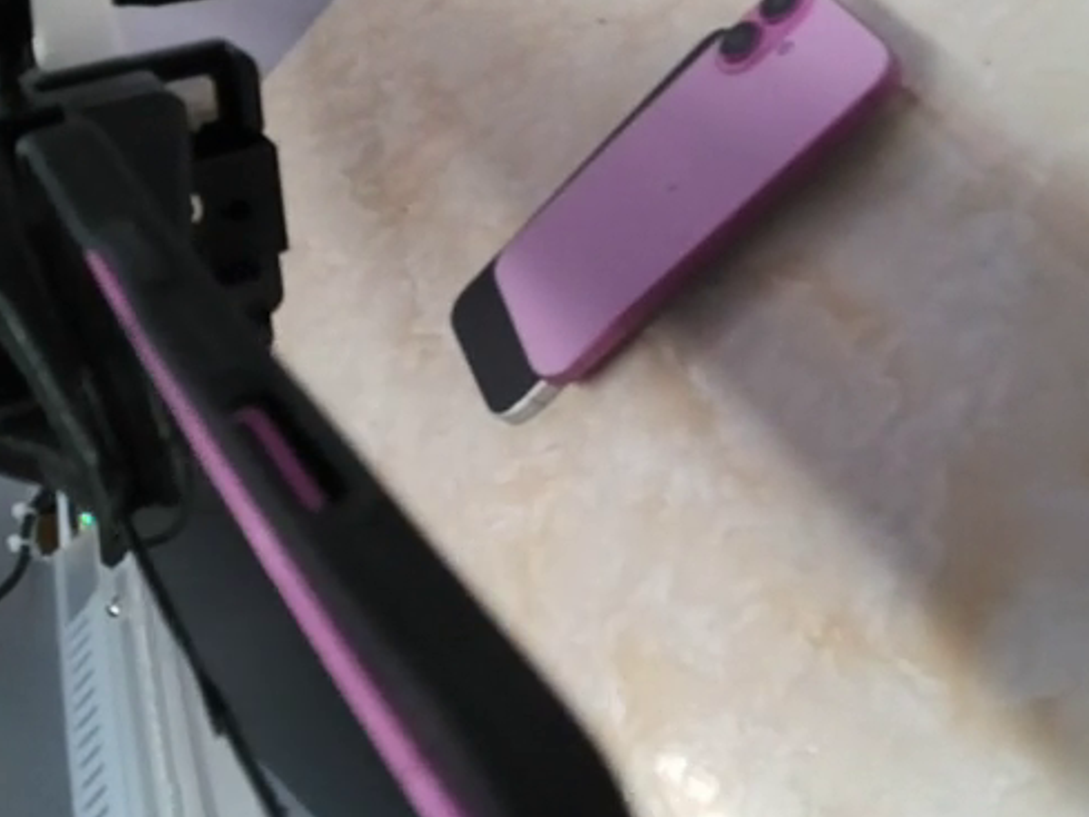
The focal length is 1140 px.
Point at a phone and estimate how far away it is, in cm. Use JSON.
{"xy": [776, 85], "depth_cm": 33.5}
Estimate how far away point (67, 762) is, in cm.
46.8
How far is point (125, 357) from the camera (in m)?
0.161
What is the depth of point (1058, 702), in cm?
22.0
